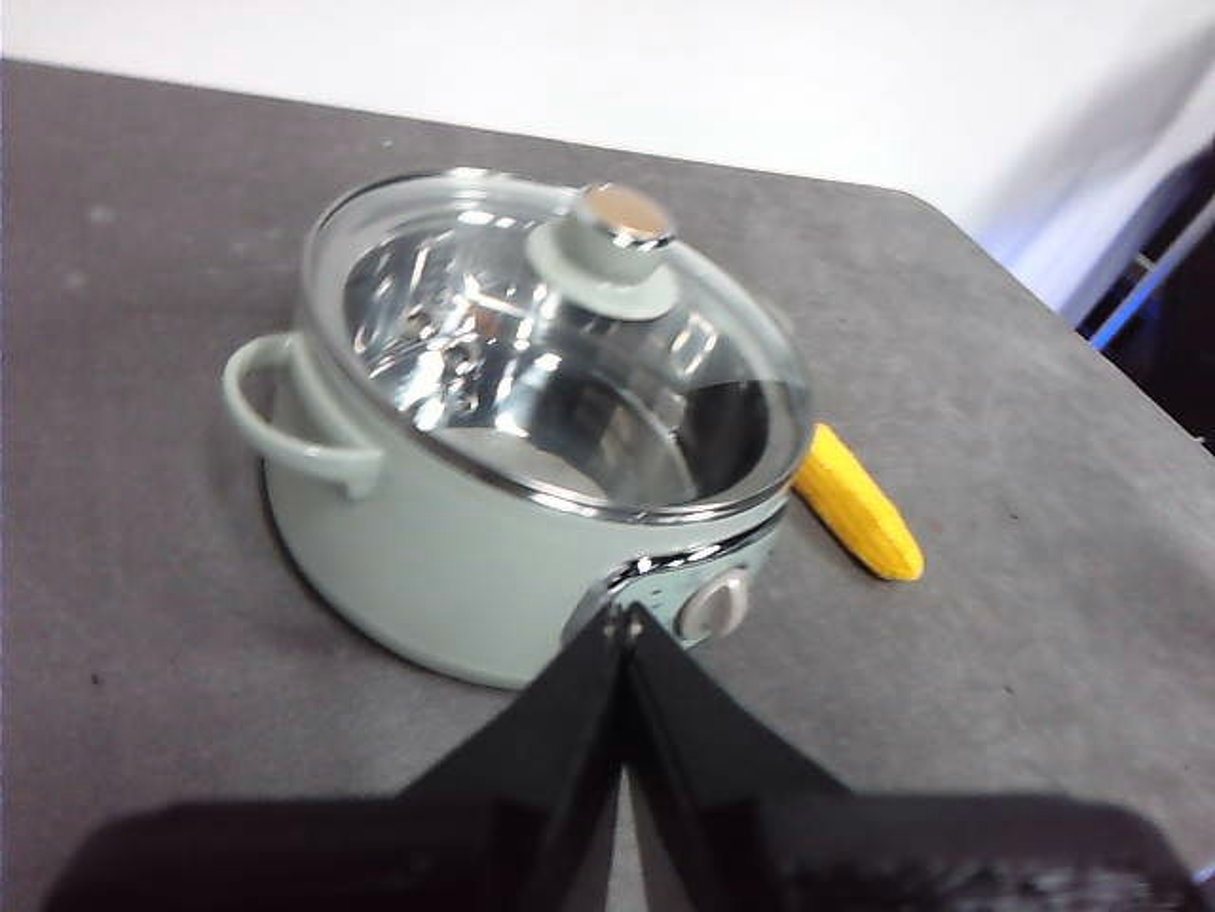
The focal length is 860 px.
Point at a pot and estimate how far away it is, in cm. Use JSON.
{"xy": [475, 551], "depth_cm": 31.8}
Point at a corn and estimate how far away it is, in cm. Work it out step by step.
Pixel: (860, 504)
Endpoints: (832, 533), (882, 489)
Span in pixels = √((882 - 832)² + (533 - 489)²) = 67 px
True span ≈ 4.3 cm
Distance = focal length · true span / span in pixels = 860 · 4.3 / 67 = 55.2 cm
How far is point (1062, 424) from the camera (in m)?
0.81
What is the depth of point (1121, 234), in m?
1.47
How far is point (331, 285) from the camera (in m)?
0.35
